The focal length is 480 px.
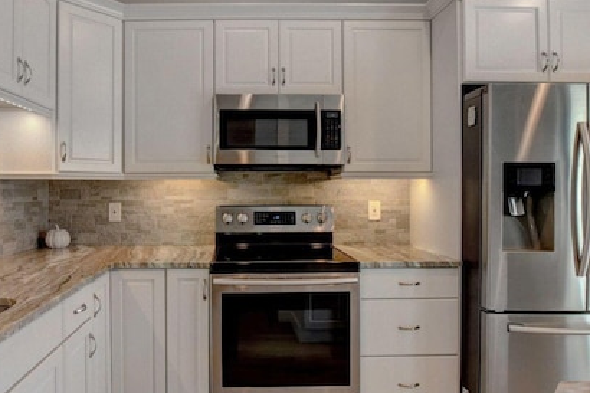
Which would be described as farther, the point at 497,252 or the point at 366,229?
the point at 366,229

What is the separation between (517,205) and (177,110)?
5.81 feet

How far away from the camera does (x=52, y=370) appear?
5.09ft

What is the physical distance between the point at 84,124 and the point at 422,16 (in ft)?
6.41

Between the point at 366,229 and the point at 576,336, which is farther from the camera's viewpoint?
the point at 366,229

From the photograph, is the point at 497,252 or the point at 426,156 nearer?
the point at 497,252

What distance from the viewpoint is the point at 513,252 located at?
2.34 m

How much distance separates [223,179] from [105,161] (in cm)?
73

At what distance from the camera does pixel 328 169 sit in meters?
2.85

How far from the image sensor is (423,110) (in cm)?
279

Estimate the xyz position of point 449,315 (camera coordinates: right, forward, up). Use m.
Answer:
(0.76, 2.55, -0.59)

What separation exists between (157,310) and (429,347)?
1378 millimetres

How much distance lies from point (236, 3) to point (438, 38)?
113 centimetres

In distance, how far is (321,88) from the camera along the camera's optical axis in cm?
273

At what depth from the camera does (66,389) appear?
1.69 meters

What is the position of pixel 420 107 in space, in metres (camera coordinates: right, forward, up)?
(0.69, 2.79, 0.50)

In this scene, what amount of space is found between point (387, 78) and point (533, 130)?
2.61 feet

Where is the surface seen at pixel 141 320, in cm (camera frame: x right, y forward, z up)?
(-77, 235, -62)

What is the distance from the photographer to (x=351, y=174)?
2.77 metres

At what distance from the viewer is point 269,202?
298 centimetres

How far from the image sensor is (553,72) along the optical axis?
259cm
